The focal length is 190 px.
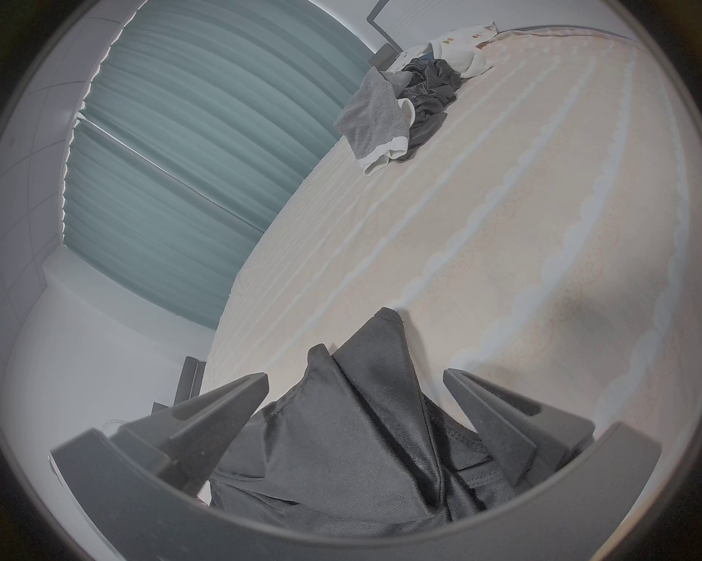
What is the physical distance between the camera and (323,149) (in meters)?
1.265

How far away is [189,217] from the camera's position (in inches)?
50.64

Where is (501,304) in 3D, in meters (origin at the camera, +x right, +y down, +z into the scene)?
(0.098, 0.015, 0.103)

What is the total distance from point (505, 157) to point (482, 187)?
48 mm

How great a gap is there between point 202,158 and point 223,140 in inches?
8.55

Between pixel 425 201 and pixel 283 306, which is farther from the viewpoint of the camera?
pixel 283 306

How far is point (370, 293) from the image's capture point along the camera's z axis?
20.0 centimetres

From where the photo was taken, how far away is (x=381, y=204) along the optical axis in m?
0.264

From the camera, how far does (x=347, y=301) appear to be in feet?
0.721

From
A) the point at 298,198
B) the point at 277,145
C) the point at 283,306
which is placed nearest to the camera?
the point at 283,306

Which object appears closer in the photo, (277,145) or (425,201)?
(425,201)

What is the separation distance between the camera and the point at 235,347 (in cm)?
50.9

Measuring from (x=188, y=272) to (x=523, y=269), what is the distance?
7.702ft

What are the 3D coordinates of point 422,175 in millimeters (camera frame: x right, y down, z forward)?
(96, -141, 225)

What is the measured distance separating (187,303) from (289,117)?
218.9 cm

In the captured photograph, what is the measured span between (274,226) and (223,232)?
0.854 metres

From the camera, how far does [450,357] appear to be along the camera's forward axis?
0.113 meters

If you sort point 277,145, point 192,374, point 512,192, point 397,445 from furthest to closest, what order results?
1. point 192,374
2. point 277,145
3. point 512,192
4. point 397,445

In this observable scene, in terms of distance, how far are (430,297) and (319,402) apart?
145mm

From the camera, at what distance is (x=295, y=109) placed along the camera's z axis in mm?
1035

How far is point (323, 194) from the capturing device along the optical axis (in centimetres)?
52.6

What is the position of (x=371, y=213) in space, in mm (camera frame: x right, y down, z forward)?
(31, -101, 274)

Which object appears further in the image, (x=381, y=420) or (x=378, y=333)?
(x=378, y=333)
